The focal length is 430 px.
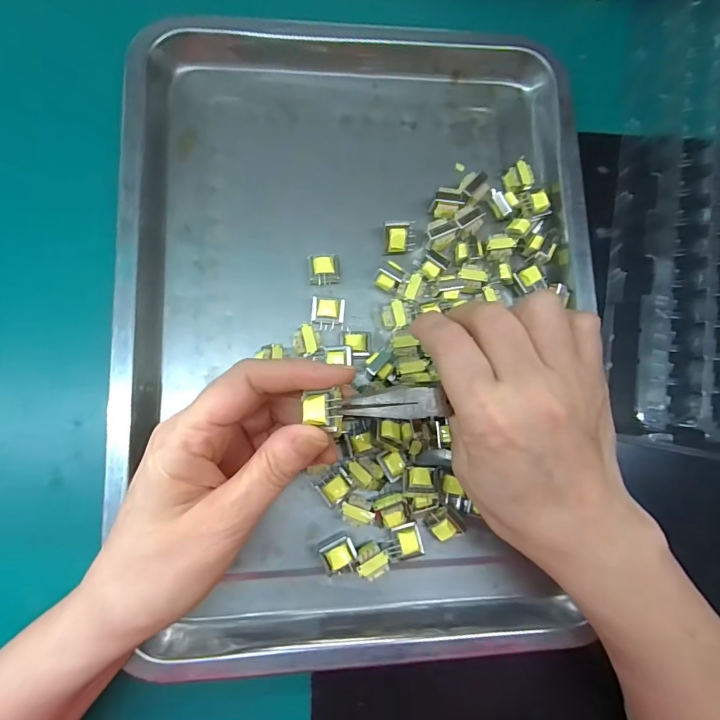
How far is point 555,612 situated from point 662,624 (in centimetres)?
6.4

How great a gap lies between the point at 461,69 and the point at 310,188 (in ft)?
0.450

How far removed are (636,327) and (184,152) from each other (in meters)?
0.311

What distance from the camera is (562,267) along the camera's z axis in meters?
0.285

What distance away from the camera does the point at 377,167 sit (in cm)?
29.3

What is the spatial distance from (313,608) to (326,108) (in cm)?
32.0

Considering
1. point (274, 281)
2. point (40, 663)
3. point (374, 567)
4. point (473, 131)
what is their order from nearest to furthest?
point (40, 663) < point (374, 567) < point (274, 281) < point (473, 131)

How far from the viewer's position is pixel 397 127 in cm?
29.8

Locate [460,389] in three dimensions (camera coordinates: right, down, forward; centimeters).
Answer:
(4.3, 1.2, 18.1)

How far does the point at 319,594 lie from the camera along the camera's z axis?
0.250m

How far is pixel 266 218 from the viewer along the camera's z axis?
28.2 cm

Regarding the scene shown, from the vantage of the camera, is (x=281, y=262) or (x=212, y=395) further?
(x=281, y=262)

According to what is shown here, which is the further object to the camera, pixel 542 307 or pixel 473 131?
pixel 473 131

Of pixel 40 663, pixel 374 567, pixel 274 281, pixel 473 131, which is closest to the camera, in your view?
pixel 40 663

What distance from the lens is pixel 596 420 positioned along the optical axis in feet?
0.616

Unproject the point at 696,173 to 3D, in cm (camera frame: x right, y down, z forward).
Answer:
(23.7, -13.1, 30.1)

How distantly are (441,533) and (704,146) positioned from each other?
0.318m

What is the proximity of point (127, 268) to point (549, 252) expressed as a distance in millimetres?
262

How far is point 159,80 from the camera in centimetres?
27.6

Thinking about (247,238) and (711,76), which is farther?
(711,76)

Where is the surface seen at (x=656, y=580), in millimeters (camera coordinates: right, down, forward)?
(130, 97, 188)

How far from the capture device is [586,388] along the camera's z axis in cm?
18.5

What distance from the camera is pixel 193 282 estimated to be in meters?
0.267
